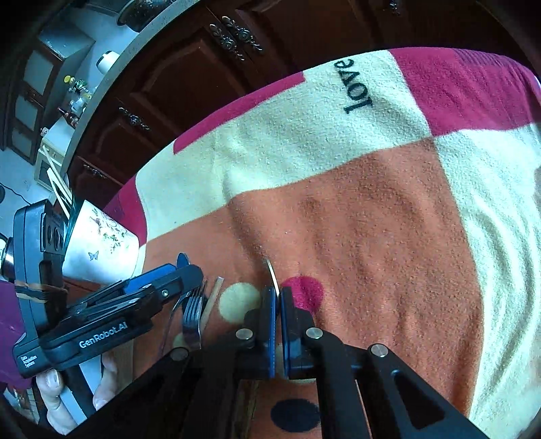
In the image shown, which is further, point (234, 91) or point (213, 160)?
point (234, 91)

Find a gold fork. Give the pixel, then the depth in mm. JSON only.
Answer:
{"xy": [272, 275], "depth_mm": 139}

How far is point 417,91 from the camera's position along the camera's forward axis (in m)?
0.105

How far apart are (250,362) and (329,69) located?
20.9 cm

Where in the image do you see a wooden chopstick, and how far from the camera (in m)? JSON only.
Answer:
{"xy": [212, 299], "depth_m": 0.162}

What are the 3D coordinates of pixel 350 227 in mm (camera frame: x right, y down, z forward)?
(51, -8, 132)

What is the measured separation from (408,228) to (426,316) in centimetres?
5.6

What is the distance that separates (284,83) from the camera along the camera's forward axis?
5.85 inches

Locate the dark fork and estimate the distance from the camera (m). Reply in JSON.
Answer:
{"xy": [193, 312], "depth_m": 0.157}

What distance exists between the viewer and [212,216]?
0.198 m

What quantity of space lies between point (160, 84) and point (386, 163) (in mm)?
649

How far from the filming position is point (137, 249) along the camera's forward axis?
27.0cm

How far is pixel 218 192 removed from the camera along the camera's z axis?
0.196 m

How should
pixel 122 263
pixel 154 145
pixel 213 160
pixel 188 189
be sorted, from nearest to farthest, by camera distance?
pixel 213 160 < pixel 188 189 < pixel 122 263 < pixel 154 145

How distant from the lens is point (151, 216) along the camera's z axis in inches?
9.98

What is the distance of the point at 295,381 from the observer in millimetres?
111

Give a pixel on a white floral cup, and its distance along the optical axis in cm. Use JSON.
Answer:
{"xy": [101, 247], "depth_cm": 21.0}

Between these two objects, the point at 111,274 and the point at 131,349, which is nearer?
the point at 131,349

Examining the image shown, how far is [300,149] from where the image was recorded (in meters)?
0.159

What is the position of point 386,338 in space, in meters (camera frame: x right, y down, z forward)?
(0.064, 0.056, 0.096)

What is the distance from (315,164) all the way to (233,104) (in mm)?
107
